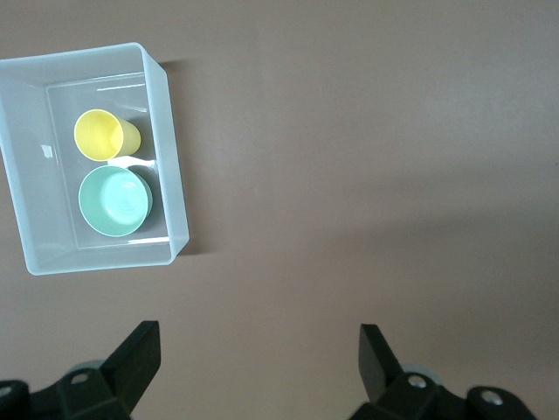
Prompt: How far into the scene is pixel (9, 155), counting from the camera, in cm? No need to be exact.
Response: roughly 51 cm

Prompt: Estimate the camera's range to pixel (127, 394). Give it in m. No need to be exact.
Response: roughly 0.12 m

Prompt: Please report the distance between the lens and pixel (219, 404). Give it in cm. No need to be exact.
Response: roughly 65 cm

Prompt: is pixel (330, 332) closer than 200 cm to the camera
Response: yes

